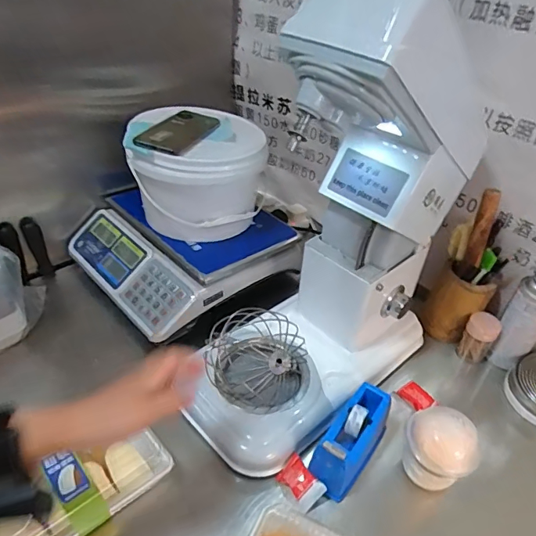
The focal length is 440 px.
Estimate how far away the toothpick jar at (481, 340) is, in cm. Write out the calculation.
Endpoints: (490, 313), (466, 361)
Physical size ≈ 9.2 cm
Size in pixels = √((490 - 466)² + (361 - 313)²) = 54 px
Depth = focal length · physical size / size in pixels = 440 · 9.2 / 54 = 75.0 cm
